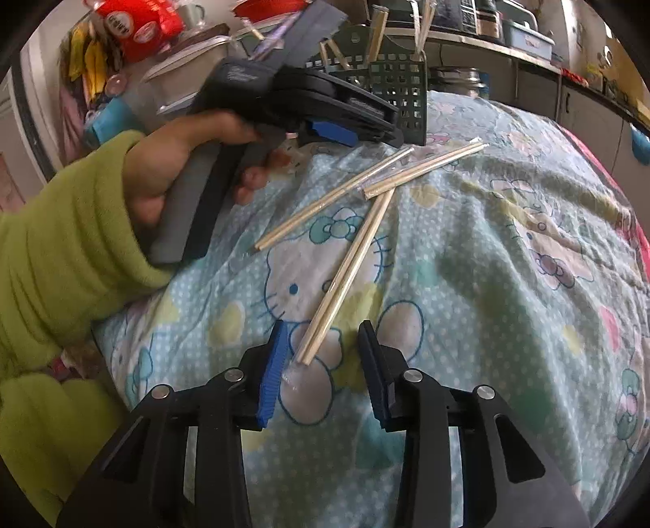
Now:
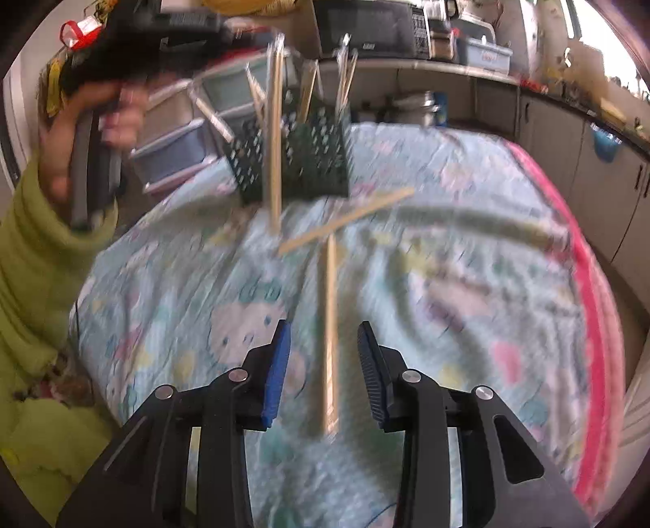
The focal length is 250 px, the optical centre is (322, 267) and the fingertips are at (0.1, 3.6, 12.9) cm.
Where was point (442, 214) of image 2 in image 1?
[525, 172]
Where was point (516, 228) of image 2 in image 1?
[593, 198]
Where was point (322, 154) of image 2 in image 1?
[399, 95]
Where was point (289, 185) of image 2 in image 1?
[358, 124]
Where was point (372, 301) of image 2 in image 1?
[489, 242]
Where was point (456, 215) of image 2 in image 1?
[538, 174]
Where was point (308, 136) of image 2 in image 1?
[384, 75]
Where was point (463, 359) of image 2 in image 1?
[578, 319]
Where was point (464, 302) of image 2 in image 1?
[567, 259]
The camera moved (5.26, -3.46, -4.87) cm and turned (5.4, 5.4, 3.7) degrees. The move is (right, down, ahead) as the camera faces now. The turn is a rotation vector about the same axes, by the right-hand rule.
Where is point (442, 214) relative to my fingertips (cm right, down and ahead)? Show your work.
In image 1: (525, 172)
Lens distortion: too large to triangulate
Depth ≈ 26.1 cm
Right of the camera ≈ 13.8 cm
Down from the camera ≈ -6.1 cm
Offset = (right, down, depth) - fingertips = (13.8, -6.1, 26.1) - (0.1, 3.6, 12.9) = (13.7, -9.7, 13.2) cm
Between the fingers? no
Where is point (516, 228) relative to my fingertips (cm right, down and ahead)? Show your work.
In image 1: (593, 198)
Lens distortion: too large to triangulate
Depth ≈ 22.3 cm
Right of the camera ≈ 22.6 cm
Down from the camera ≈ -4.4 cm
Offset = (right, down, depth) - fingertips = (22.6, -4.4, 22.3) - (0.1, 3.6, 12.9) = (22.5, -8.0, 9.4) cm
Between the fingers? no
